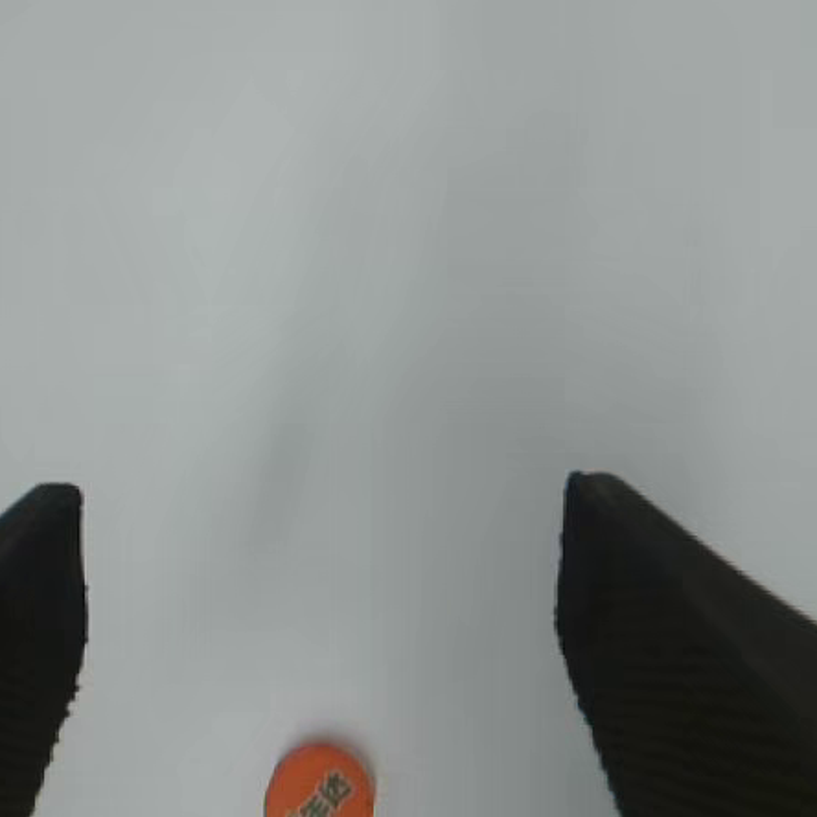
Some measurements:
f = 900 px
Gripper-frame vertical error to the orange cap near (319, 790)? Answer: 12.2 centimeters down.
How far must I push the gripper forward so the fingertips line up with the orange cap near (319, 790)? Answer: 6.6 centimeters.
